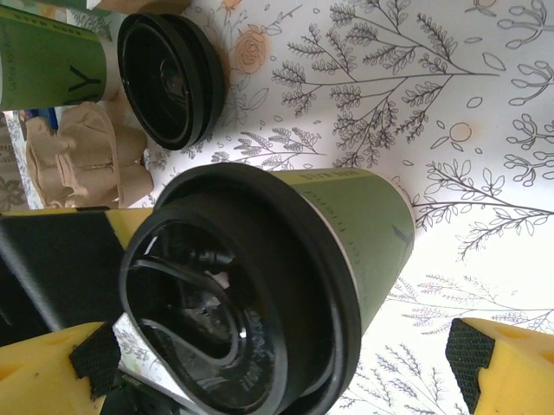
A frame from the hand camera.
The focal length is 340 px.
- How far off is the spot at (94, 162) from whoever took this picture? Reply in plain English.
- Along the camera's viewing axis, the spot at (94, 162) is 33.6 cm out.
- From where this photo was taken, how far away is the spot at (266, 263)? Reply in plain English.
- The range from the camera to the spot at (266, 263) is 8.1 cm.
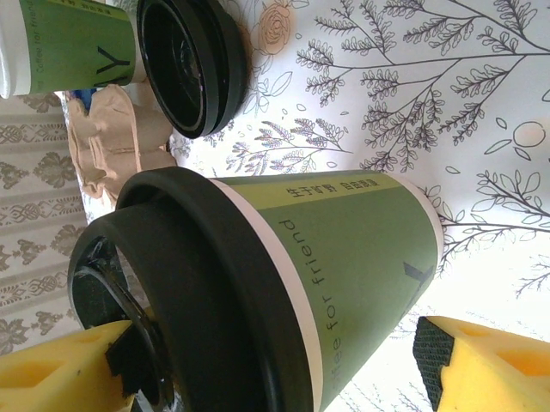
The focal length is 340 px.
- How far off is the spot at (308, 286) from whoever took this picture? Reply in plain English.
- Along the camera's viewing axis, the spot at (308, 286) is 7.5 cm out.
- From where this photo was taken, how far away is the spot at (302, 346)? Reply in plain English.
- The range from the camera to the spot at (302, 346) is 7.0 cm.
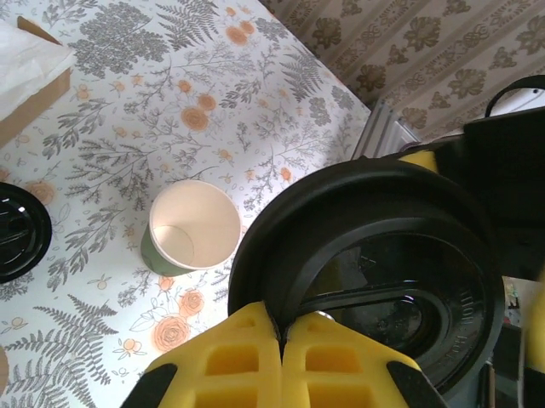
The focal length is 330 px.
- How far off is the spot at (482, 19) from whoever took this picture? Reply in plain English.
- Along the camera's viewing axis, the spot at (482, 19) is 59.2 cm out.
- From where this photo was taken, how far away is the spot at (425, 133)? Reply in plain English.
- The range from the camera to the spot at (425, 133) is 79.6 cm.
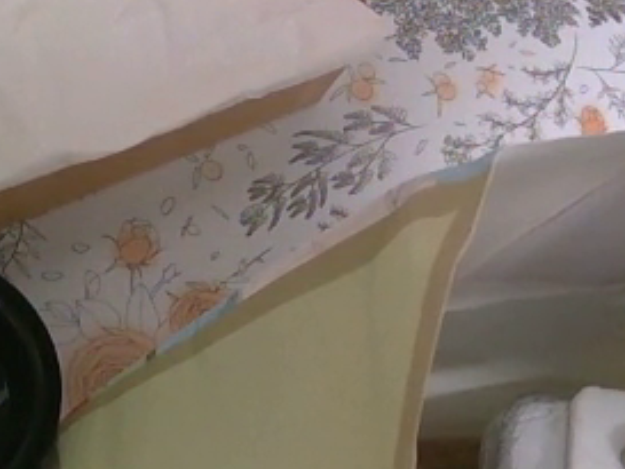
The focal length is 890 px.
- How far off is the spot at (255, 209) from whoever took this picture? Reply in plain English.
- Along the camera's viewing axis, the spot at (255, 209) is 38.2 cm out.
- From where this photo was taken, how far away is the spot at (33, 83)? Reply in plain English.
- The range from the camera to the spot at (33, 83) is 30.7 cm.
